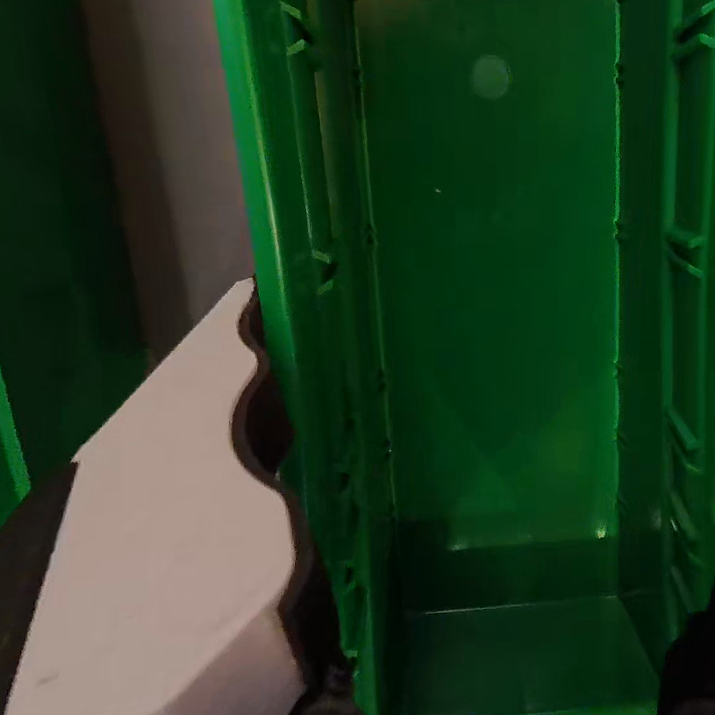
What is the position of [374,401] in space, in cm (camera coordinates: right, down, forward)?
(0.8, 1.3, 21.4)

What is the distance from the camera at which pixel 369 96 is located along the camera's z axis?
21.0cm

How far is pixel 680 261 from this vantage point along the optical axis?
155 millimetres

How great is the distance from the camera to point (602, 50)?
0.644ft

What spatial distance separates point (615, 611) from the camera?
8.79 inches

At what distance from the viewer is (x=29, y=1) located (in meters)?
0.23

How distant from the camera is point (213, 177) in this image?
28.5 centimetres

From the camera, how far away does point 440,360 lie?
228mm

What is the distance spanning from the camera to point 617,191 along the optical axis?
0.20 meters

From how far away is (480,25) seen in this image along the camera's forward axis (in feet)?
0.65
